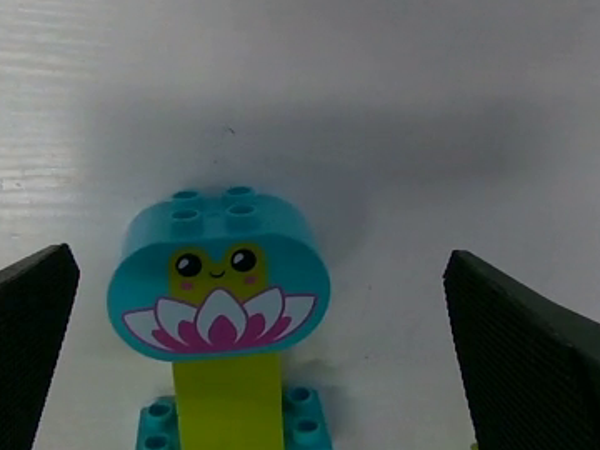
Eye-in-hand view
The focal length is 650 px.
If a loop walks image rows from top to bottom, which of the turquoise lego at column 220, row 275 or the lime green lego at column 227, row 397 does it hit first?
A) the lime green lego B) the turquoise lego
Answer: B
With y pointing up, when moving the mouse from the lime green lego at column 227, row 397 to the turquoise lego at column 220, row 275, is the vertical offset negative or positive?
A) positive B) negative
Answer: A
